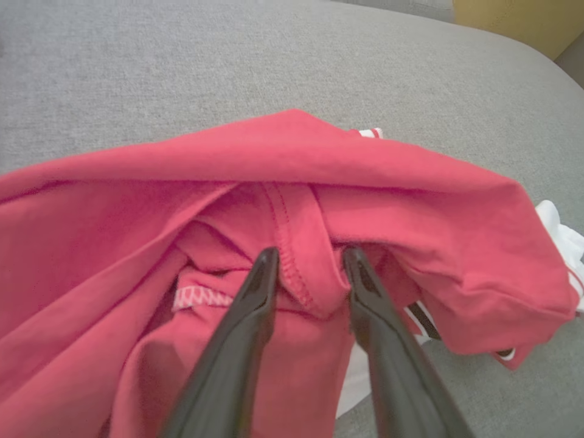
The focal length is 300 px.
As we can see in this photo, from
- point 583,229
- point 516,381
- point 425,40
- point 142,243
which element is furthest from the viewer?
point 425,40

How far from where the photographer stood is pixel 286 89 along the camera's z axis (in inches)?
8.68

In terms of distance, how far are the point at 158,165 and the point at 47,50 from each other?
0.17m

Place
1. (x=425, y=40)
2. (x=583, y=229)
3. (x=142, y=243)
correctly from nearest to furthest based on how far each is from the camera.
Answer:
(x=142, y=243), (x=583, y=229), (x=425, y=40)

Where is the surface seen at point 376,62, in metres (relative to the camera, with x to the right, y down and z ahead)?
(0.078, -0.144, 0.274)

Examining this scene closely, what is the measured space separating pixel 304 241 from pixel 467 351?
8.5 centimetres

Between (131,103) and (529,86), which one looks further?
(529,86)

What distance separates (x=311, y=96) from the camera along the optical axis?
224 millimetres

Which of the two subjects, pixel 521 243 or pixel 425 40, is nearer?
pixel 521 243

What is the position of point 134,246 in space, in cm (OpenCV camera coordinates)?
(-5.8, 1.0, 11.3)

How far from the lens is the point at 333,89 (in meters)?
0.23

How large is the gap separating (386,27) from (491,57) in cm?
16.1

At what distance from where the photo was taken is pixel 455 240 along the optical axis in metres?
0.12

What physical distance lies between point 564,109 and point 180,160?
48.4cm

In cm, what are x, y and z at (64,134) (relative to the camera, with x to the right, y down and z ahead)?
(-11.9, -4.4, 16.1)

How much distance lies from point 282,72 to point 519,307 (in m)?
0.21

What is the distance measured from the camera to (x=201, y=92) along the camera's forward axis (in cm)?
19.9

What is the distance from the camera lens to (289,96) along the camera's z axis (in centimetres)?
21.8

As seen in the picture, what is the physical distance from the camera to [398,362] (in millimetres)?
65

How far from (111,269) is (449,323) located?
0.13m

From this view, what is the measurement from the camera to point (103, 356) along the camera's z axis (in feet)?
0.31

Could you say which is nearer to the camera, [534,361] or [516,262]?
[516,262]

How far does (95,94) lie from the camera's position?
17.9 centimetres
